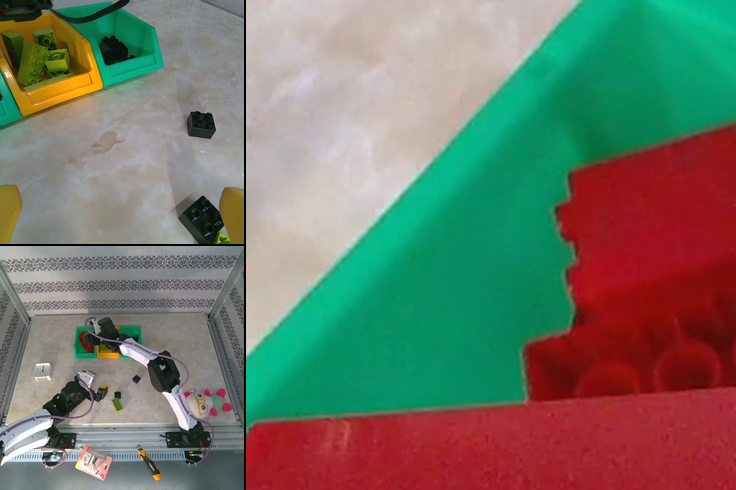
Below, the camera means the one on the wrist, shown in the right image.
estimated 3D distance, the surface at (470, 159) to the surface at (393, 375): 5 centimetres
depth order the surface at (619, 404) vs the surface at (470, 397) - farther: The surface at (470, 397)
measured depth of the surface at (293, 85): 33 centimetres
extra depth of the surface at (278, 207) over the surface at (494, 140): 12 centimetres
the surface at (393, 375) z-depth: 20 centimetres
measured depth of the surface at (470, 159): 19 centimetres
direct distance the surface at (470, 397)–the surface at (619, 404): 13 centimetres
